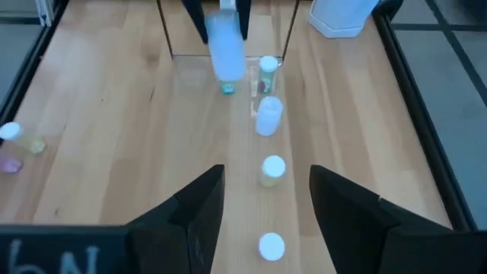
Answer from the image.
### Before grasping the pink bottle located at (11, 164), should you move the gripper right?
No

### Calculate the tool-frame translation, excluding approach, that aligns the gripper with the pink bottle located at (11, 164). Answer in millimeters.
365 mm to the left, 117 mm down

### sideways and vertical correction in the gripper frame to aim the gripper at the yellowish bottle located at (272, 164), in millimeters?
24 mm to the right, 80 mm down

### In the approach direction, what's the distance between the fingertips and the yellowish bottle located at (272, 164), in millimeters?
165 mm

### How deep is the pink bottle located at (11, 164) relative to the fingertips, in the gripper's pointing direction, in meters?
0.235 m

